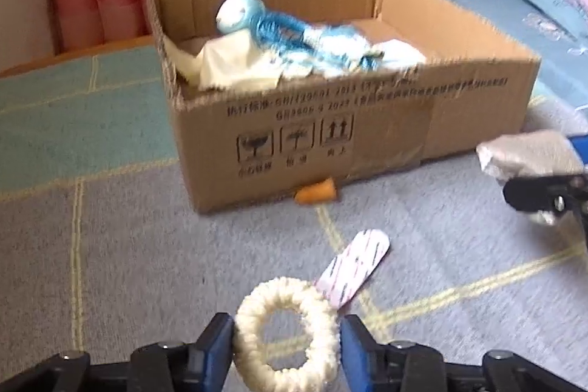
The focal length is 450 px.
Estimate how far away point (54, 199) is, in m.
0.272
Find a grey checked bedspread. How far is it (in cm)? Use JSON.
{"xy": [51, 265], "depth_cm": 23.6}
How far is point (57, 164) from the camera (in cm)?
29.9
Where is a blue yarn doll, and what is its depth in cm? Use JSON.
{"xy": [269, 31], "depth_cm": 37.7}
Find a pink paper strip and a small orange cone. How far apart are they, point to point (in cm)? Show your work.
Pink paper strip: pixel (354, 268), depth ≈ 23.8 cm
Small orange cone: pixel (318, 192), depth ≈ 26.9 cm
Offset across the image ≈ 4.5 cm
Depth offset = 26.9 - 23.8 = 3.1 cm
Distance = √(offset across the image² + depth offset²) = √(4.5² + 3.1²) = 5.5 cm
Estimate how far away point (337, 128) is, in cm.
25.3
